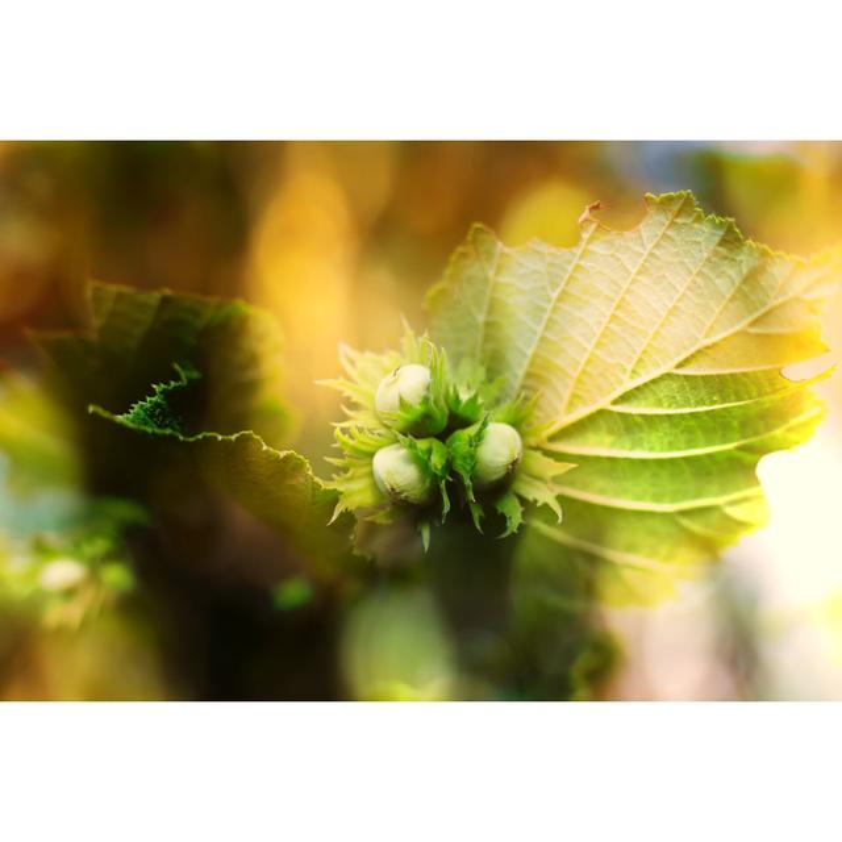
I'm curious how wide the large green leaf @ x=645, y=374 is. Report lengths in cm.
8.7cm

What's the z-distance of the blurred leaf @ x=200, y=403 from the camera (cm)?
27.3cm

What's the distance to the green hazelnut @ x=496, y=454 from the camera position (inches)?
9.7in

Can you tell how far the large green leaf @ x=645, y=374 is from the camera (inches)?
10.7in

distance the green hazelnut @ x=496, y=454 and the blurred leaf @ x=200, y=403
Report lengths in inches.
3.1in

